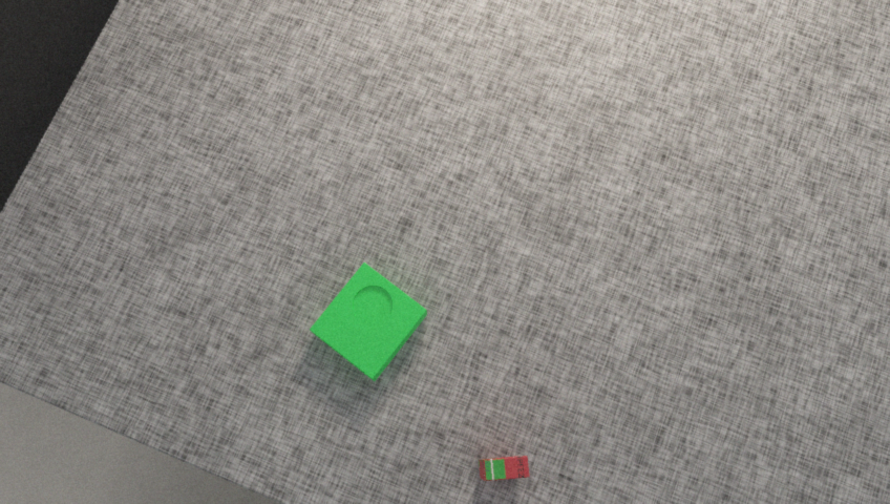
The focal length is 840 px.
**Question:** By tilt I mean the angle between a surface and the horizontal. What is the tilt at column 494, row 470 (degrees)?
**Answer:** 0 degrees

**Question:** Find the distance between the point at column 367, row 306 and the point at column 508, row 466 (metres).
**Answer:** 0.208 metres

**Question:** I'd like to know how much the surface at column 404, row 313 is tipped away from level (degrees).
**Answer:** 0 degrees

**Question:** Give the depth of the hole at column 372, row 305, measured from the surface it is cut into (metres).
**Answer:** 0.003 metres

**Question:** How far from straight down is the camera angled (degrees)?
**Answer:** 14 degrees

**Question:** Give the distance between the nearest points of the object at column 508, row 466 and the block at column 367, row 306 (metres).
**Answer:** 0.121 metres

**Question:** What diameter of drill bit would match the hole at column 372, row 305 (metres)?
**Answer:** 0.038 metres

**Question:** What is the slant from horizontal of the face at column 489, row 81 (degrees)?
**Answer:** 0 degrees

